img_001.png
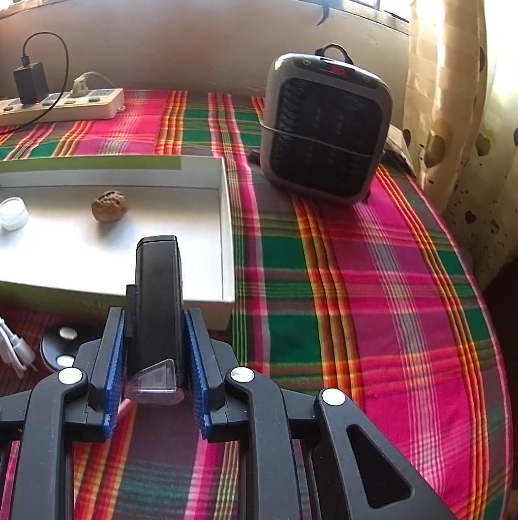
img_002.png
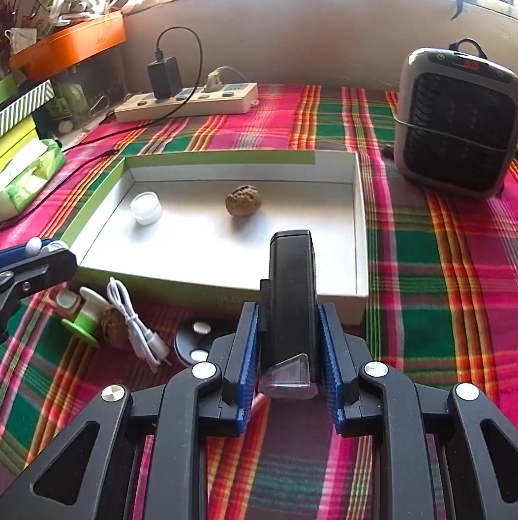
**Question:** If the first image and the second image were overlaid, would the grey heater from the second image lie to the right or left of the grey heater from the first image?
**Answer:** right

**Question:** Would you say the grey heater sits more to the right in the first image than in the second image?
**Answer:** no

